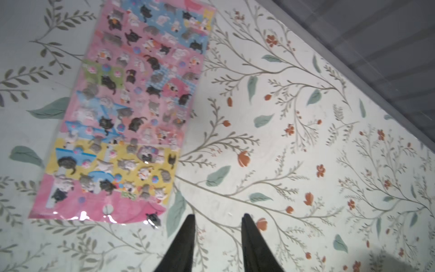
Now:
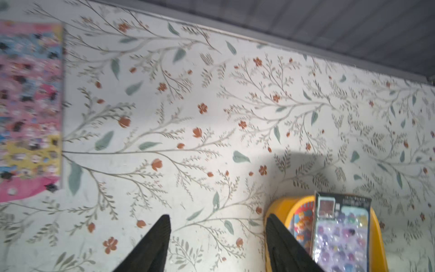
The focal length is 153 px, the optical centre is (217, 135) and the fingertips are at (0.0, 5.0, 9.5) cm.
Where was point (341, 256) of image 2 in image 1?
out of view
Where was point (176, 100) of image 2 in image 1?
[298, 152]
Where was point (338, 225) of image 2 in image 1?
out of view
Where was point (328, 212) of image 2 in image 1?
out of view
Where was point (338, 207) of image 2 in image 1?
out of view
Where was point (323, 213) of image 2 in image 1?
out of view
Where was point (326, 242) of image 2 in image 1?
out of view
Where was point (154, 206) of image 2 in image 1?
out of view
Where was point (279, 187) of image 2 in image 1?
out of view
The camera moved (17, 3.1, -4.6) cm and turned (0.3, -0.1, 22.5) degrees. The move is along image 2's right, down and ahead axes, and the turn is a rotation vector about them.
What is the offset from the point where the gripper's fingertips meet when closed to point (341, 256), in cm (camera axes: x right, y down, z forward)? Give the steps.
In image 1: out of view, so can't triangulate
Depth ≈ 20.4 cm
Right of the camera ≈ 16.7 cm
Down from the camera ≈ 15.2 cm
Offset = (right, down, depth) − fingertips = (16.7, 15.2, 20.4) − (0.0, 5.0, 9.5) = (16.7, 10.2, 10.9) cm
Between the fingers? no
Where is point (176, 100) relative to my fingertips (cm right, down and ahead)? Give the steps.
In image 1: (298, 152)
Lens distortion: small
Without the rotation = (298, 152) rotated by (-0.3, 0.1, -22.5) degrees = (299, 120)
Disparity in x = 299 − 176 = 123 px
Pixels from centre = 299 − 217 = 82 px
Depth = (focal length × move right − pixels from centre × move ahead) ÷ disparity = (153 × 17 − 82 × (-4.6)) ÷ 123 = (2601 − (-377.2)) ÷ 123 = 2978.2 ÷ 123 = 24.2 cm
Right of the camera ≈ -6.5 cm
Down from the camera ≈ -5.2 cm
Offset = (right, down, depth) − fingertips = (-6.5, -5.2, 24.2) − (0.0, 5.0, 9.5) = (-6.5, -10.2, 14.7) cm
Between the fingers? no
